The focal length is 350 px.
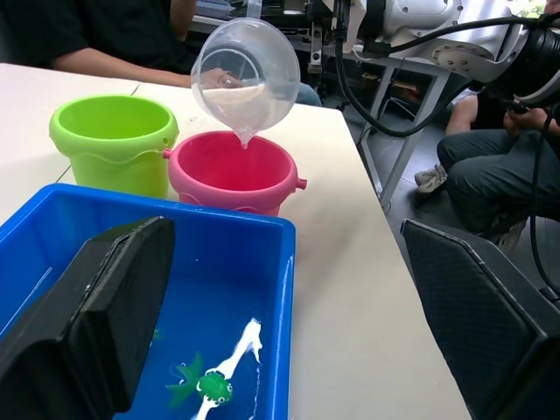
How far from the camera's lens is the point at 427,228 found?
85mm

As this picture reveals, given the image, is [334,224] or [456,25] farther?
[334,224]

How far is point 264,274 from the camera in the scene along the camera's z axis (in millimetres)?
269

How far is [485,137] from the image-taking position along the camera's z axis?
1.175 m

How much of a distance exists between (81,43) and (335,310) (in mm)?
836

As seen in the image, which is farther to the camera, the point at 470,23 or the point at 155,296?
the point at 470,23

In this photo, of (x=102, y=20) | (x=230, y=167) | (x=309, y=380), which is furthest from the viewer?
(x=102, y=20)

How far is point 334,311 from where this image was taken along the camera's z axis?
0.293 m

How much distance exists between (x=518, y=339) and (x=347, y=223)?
1.108 ft

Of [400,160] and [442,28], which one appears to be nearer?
[442,28]

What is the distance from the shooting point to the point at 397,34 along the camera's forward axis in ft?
0.937

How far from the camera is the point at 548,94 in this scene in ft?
0.948

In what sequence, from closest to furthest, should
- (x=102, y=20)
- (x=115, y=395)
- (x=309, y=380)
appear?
(x=115, y=395) → (x=309, y=380) → (x=102, y=20)

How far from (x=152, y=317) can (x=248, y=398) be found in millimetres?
154

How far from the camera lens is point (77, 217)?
0.260 metres

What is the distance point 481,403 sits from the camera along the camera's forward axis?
65mm

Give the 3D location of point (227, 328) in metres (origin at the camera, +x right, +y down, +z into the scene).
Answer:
(-0.037, 0.084, 0.244)

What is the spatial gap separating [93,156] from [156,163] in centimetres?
5.2

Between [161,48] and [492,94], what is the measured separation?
2.866 ft

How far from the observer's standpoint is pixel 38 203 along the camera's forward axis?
0.234 m

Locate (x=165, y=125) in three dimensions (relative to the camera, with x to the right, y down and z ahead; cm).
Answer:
(-11.4, -8.6, 34.8)

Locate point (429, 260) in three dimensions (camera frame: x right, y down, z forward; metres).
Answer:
(0.037, 0.012, 0.084)

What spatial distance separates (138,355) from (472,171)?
1173 mm
